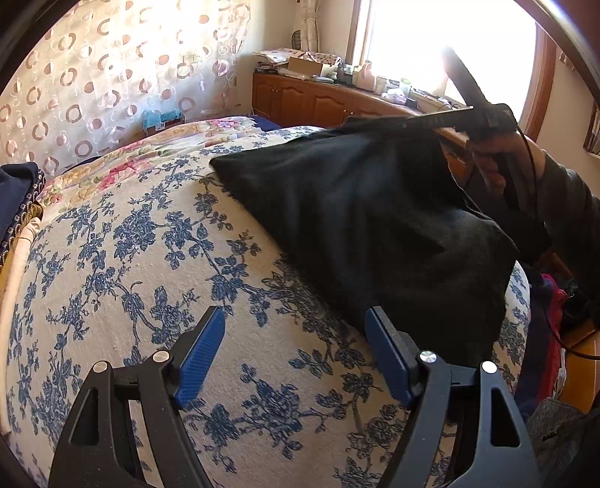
Q1. Locate the black garment with one point.
A1. x=375, y=218

Q2. Where in the image do you see a blue-flowered cover, and how far from the camera (in inches)?
A2. x=149, y=262, 6.3 in

